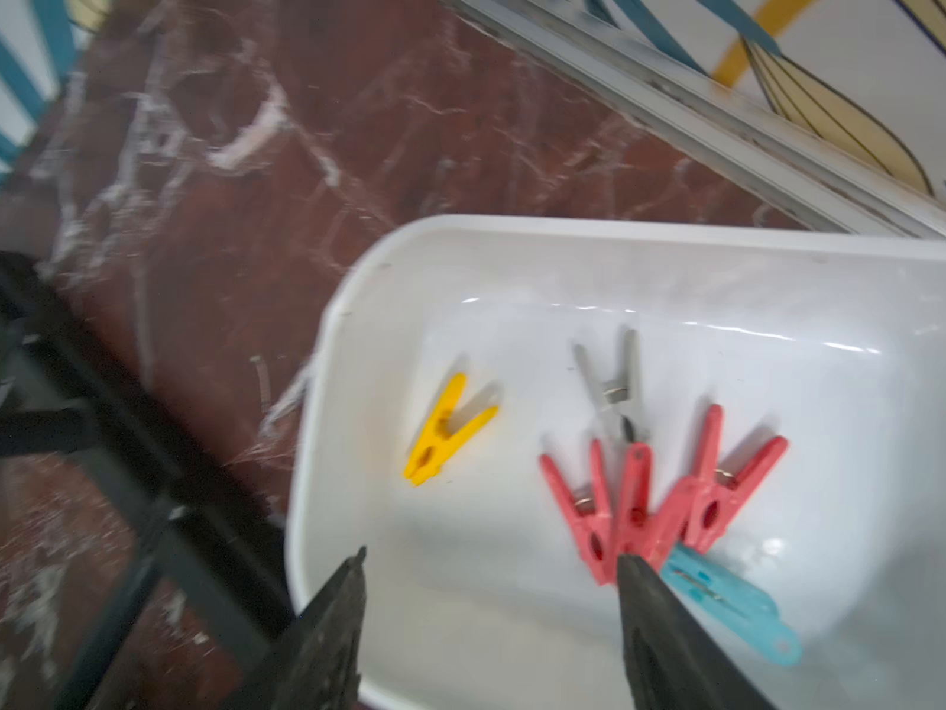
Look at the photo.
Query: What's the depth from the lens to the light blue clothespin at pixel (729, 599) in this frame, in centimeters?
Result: 15 cm
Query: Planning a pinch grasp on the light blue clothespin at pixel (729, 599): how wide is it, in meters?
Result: 0.02 m
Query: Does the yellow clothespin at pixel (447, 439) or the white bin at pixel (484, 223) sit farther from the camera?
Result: the yellow clothespin
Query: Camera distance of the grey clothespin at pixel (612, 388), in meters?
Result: 0.18 m
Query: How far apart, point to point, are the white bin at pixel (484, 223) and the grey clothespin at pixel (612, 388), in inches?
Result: 4 in
